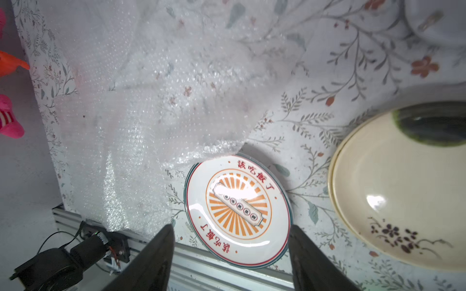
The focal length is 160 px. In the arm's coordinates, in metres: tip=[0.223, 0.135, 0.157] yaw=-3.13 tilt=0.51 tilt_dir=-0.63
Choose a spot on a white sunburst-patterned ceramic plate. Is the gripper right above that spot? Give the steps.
White sunburst-patterned ceramic plate: pixel (237, 203)
Where the gripper would land: (275, 164)
Error right in the image ≈ -0.059 m
Error up in the image ≈ -0.070 m
Image right, in the arm's axes = (cos(yaw), sin(yaw)) = (cos(-3.13), sin(-3.13)) = (-1.000, -0.012)
Image up, in the arm's axes = (-sin(yaw), cos(yaw)) = (0.012, -1.000)
Move = error right × image right + error up × image up = -0.059 × (-1.000, -0.012) + (-0.070) × (0.012, -1.000) = (0.058, 0.071) m
Target = tip + move = (0.223, 0.135) + (0.058, 0.071) = (0.281, 0.206) m
Distance to move = √(0.058² + 0.071²) = 0.092 m
Lined up (within 0.02 m)? 0.092 ≥ 0.02, so no
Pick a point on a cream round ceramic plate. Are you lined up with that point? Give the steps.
Cream round ceramic plate: pixel (397, 171)
Where the gripper would land: (275, 164)
Error right in the image ≈ 0.128 m
Error up in the image ≈ 0.010 m (measured in the arm's xy plane; from this camera angle, the point appears below the landing spot)
Image right, in the arm's axes = (cos(yaw), sin(yaw)) = (cos(-3.13), sin(-3.13)) = (-1.000, -0.012)
Image up, in the arm's axes = (-sin(yaw), cos(yaw)) = (0.012, -1.000)
Move = error right × image right + error up × image up = 0.128 × (-1.000, -0.012) + 0.010 × (0.012, -1.000) = (-0.128, -0.012) m
Target = tip + move = (0.223, 0.135) + (-0.128, -0.012) = (0.095, 0.123) m
Distance to move = √((-0.128)² + (-0.012)²) = 0.129 m
Lined up (within 0.02 m)? 0.129 ≥ 0.02, so no
